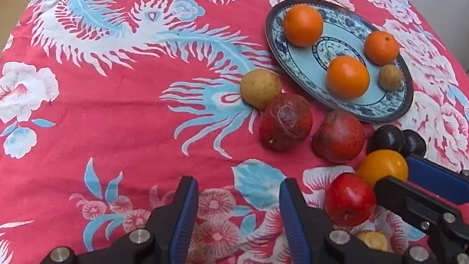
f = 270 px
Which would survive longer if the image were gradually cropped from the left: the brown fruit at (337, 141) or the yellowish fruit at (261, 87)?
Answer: the brown fruit
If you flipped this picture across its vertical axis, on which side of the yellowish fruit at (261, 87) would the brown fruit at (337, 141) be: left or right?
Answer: left
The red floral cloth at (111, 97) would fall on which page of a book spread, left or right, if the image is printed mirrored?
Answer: right
